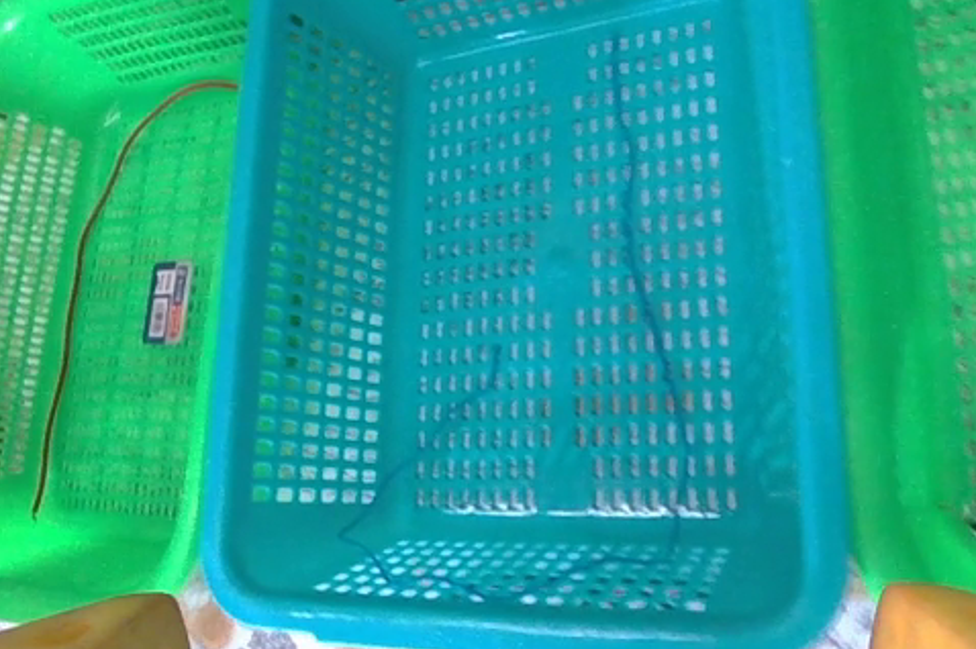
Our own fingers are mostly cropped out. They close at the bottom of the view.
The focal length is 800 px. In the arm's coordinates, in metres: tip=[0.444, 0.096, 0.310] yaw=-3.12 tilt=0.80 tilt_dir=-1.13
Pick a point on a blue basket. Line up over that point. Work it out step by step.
Blue basket: at (252, 241)
Going straight down, the gripper lands at: (760, 573)
Gap right in the picture ~ -0.215 m
Gap up in the picture ~ 0.152 m
Picture right, in the arm's axes = (cos(yaw), sin(yaw)) = (cos(-3.12), sin(-3.12)) = (-1.000, -0.022)
Picture up, in the arm's axes = (-sin(yaw), cos(yaw)) = (0.022, -1.000)
Move = gap right * picture right + gap up * picture up = -0.215 * (-1.000, -0.022) + 0.152 * (0.022, -1.000) = (0.218, -0.147) m
Target = tip + move = (0.444, 0.096) + (0.218, -0.147) = (0.662, -0.051) m
Length of the move = sqrt(0.218**2 + (-0.147)**2) = 0.263 m
Lined up before the move (within 0.02 m)? 0.263 >= 0.02, so no
